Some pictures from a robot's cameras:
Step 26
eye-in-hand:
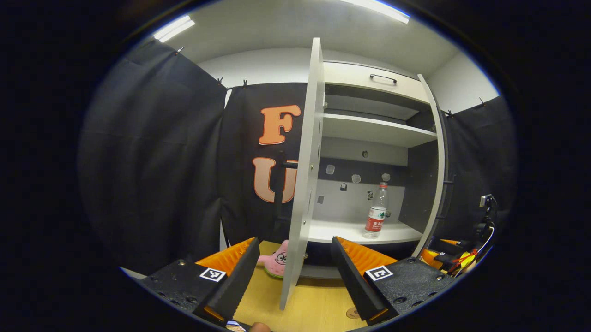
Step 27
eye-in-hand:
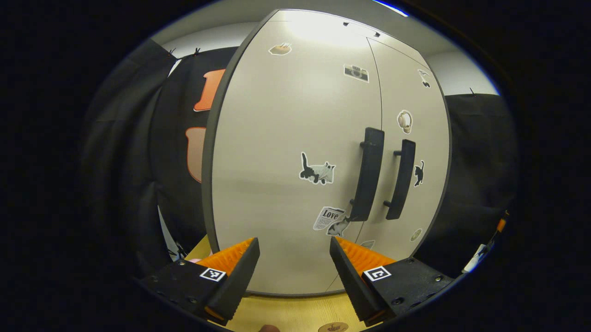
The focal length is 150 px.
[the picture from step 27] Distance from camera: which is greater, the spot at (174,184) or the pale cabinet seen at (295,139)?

That's the spot at (174,184).

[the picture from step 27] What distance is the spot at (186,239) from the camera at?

Roughly 0.655 metres from the viewpoint.

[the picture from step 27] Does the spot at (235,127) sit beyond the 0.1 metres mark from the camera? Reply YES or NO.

YES

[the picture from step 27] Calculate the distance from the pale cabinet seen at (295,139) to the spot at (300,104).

roughly 0.058 metres

